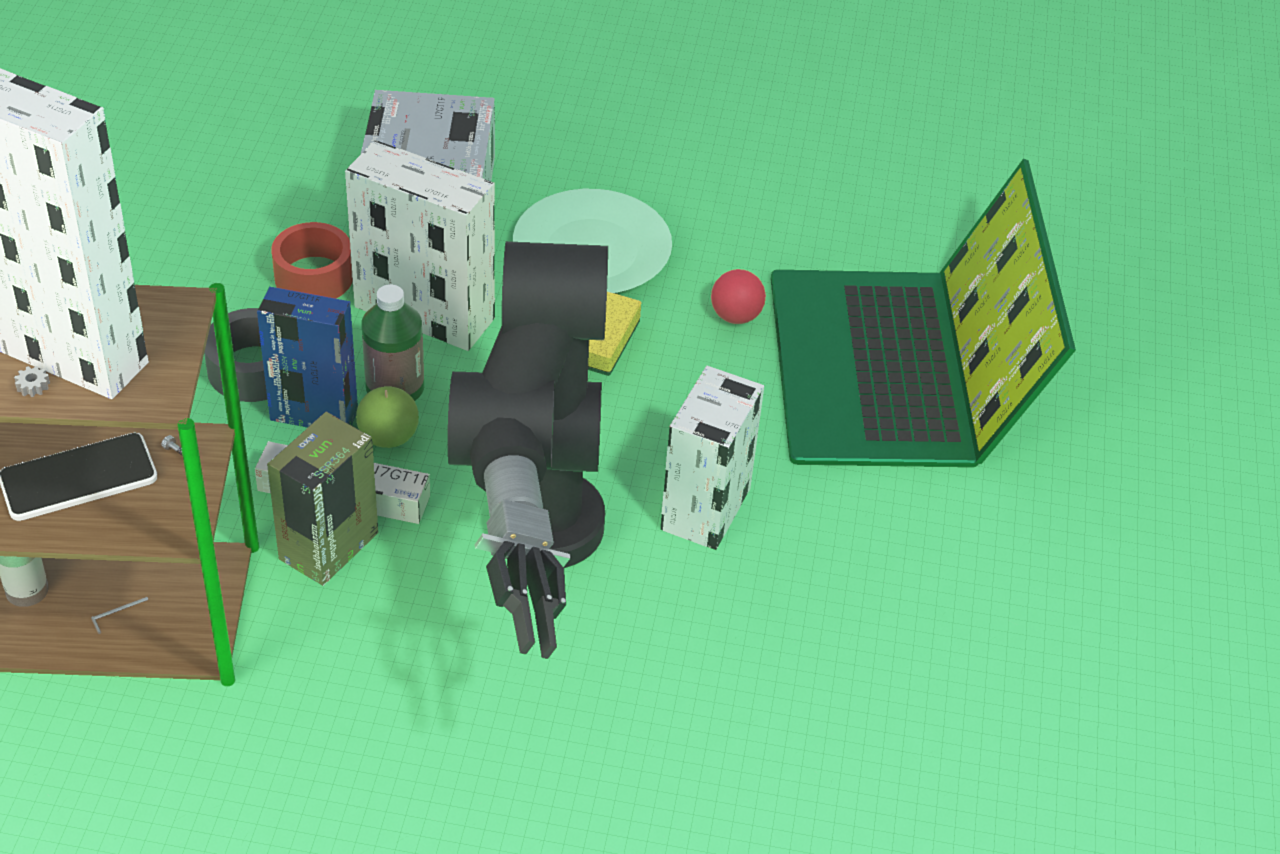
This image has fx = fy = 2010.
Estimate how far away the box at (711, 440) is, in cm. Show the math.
Real span ≈ 19.5 cm
Endpoints: (698, 543), (721, 371)
Apparent span = √((721 − 698)² + (543 − 371)²) = 174 px
Depth = focal length × real span / apparent span = 2010 × 19.5 / 174 = 225.3 cm
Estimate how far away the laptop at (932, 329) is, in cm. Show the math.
Real span ≈ 35.2 cm
Endpoints: (780, 367), (1062, 297)
Apparent span = √((1062 − 780)² + (367 − 297)²) = 291 px
Depth = focal length × real span / apparent span = 2010 × 35.2 / 291 = 243.1 cm
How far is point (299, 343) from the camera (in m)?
2.213
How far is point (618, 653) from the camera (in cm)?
211.3
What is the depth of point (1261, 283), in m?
2.569
